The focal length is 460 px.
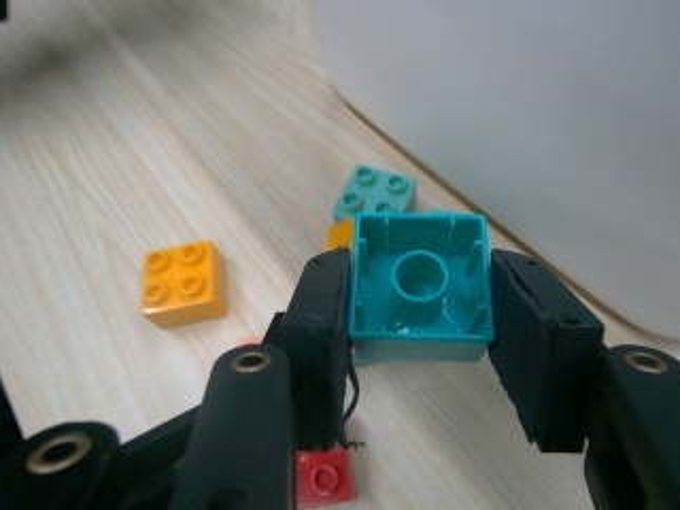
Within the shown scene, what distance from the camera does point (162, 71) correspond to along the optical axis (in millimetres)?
314

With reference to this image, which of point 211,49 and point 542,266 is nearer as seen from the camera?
point 542,266

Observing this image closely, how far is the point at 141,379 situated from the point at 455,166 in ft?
0.55

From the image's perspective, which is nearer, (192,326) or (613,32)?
(613,32)

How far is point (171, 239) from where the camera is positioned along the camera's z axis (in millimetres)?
245

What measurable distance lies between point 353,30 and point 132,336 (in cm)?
17.1

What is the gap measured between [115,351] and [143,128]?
0.14m

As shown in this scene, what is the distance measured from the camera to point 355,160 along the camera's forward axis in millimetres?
253

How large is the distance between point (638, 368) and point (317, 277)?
2.24 inches

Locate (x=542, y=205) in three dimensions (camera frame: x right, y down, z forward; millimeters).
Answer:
(79, -19, 173)

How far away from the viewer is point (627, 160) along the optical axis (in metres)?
0.13

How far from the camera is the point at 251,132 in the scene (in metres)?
0.28

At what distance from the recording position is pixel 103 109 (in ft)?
0.99

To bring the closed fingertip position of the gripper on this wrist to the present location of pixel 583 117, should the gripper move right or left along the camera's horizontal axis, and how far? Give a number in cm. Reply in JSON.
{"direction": "right", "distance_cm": 5.3}

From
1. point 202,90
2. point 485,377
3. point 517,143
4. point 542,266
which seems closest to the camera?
point 542,266

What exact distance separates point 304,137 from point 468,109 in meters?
0.12

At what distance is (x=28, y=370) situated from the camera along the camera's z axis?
219mm

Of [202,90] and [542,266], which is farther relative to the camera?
[202,90]

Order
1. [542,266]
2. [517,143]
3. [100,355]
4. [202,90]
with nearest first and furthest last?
[542,266] → [517,143] → [100,355] → [202,90]

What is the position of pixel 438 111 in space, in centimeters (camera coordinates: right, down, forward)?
(4.1, -6.0, 18.9)

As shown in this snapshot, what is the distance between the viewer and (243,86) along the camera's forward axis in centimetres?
29.6

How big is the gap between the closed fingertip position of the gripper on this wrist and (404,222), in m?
0.02

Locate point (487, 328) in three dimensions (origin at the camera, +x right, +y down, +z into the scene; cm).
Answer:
(3.1, 1.5, 9.3)

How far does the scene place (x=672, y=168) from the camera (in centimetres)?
11.7

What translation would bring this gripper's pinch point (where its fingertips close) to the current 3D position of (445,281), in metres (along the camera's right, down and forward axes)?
(0.004, -0.003, -0.013)

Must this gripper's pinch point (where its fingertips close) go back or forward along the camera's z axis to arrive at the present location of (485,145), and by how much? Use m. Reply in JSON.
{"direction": "forward", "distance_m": 0.066}

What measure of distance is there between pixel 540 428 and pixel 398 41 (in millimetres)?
155
